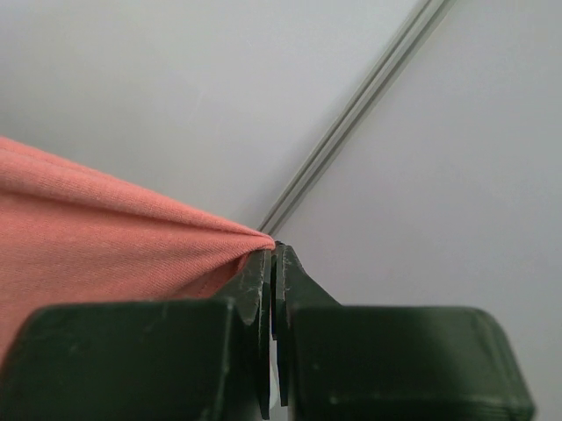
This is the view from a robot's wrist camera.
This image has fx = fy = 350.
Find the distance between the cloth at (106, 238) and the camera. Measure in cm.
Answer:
Around 13.8 cm.
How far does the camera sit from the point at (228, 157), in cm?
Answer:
Around 62.3 cm.
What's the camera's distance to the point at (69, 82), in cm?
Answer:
Around 46.5 cm.
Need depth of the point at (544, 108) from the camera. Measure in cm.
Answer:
Around 37.3 cm.
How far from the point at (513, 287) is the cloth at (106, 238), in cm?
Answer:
Around 39.2 cm.
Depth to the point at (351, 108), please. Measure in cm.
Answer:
Around 59.6 cm.
